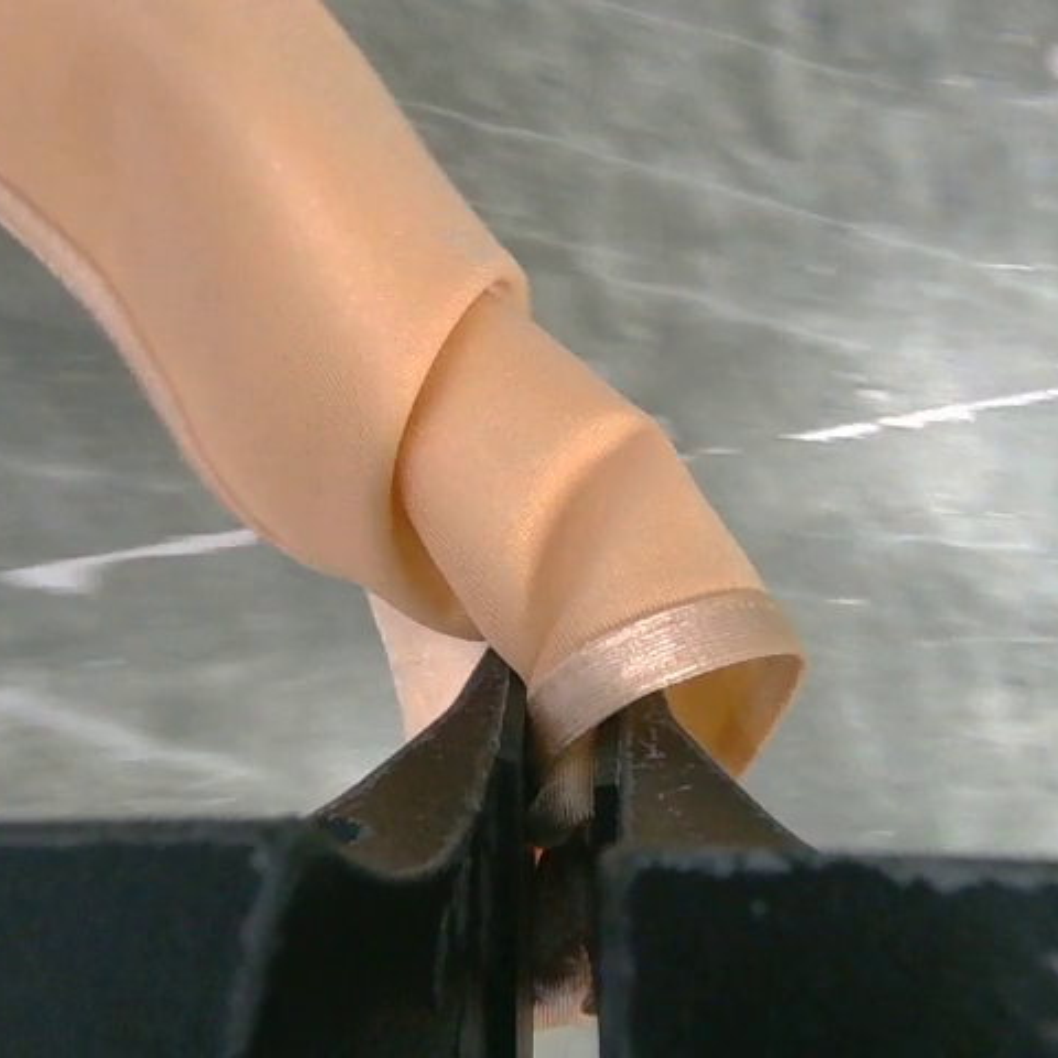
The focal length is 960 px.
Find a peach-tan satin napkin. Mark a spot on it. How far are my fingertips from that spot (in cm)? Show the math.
Where the fingertips would meet: at (582, 647), depth ≈ 14.9 cm
Peach-tan satin napkin: at (179, 137), depth ≈ 13.4 cm
Ahead = object depth - fingertip depth = 13.4 - 14.9 = -1.5 cm
Right of the fingertips ≈ -5.7 cm
Down from the fingertips ≈ -7.4 cm
Straight-line distance = √(ahead² + right² + down²) = √((-1.5)² + (-5.7)² + (-7.4)²) = 9.5 cm
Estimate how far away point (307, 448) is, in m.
0.14
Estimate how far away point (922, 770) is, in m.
0.29
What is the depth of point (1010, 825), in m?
0.30
